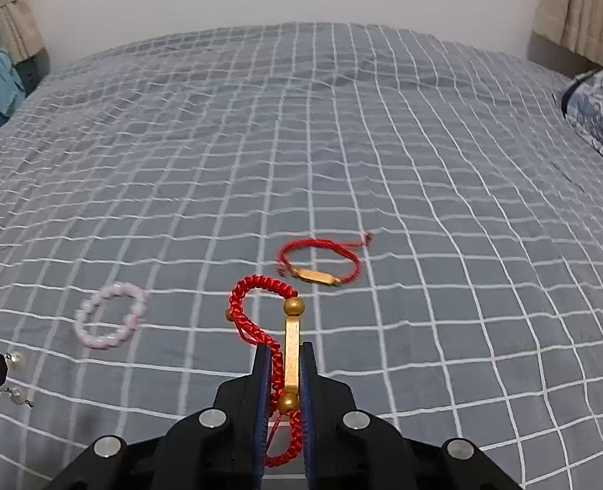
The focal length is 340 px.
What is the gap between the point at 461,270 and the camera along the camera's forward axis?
0.974 feet

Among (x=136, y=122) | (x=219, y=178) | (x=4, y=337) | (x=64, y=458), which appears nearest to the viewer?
(x=64, y=458)

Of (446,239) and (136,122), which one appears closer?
(446,239)

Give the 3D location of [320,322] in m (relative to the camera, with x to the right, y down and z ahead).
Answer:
(0.015, 0.061, 0.260)

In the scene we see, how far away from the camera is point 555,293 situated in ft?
0.900

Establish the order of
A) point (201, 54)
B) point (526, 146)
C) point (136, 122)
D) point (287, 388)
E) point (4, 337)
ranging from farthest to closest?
point (201, 54), point (136, 122), point (526, 146), point (4, 337), point (287, 388)

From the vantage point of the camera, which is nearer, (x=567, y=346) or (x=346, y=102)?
(x=567, y=346)

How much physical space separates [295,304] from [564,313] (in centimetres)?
29.9

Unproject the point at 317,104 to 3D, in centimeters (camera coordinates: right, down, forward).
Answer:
(3.2, -26.7, 59.9)

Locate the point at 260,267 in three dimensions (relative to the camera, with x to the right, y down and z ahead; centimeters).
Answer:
(-3.7, 2.0, 30.0)

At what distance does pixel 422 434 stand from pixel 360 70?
0.738 meters

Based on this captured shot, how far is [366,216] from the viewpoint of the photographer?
1.164 feet

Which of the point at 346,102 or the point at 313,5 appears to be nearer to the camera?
the point at 346,102

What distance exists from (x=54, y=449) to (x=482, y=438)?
32.5 cm

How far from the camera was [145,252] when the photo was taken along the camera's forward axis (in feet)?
1.023

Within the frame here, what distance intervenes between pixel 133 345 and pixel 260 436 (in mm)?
211

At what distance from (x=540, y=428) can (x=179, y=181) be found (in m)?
0.474

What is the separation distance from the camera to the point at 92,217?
1.177 feet

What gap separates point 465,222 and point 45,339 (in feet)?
1.487

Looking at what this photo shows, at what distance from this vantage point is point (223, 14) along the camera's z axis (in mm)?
847

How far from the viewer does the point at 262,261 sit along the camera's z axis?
306 mm

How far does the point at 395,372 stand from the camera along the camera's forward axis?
22.8 centimetres

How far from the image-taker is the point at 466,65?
74.1 cm
